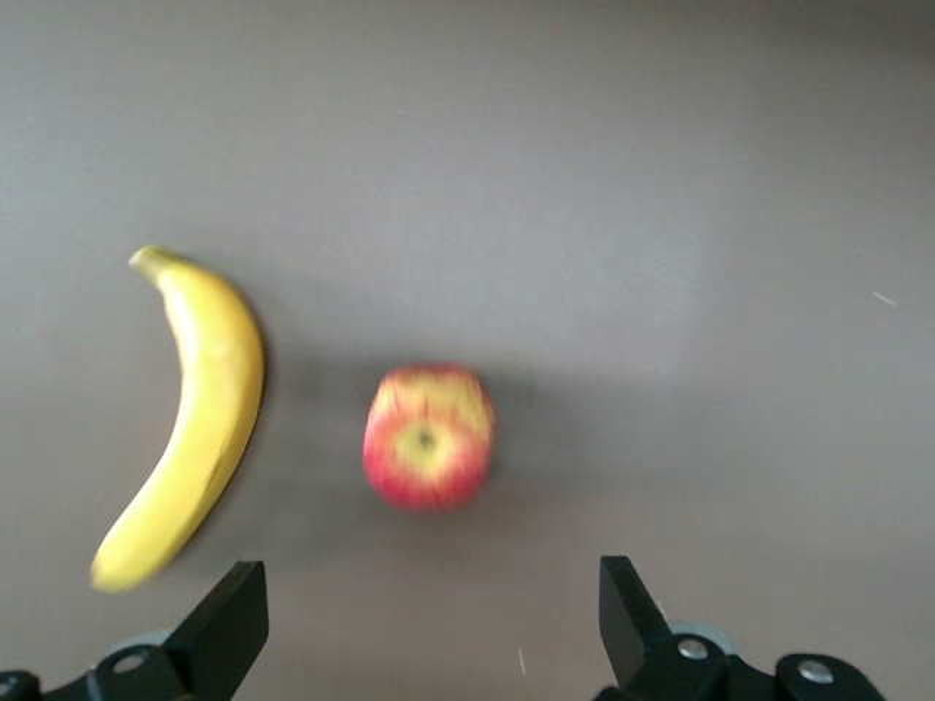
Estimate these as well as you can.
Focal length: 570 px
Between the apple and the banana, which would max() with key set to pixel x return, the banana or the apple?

the apple

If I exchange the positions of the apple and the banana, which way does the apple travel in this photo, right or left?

left

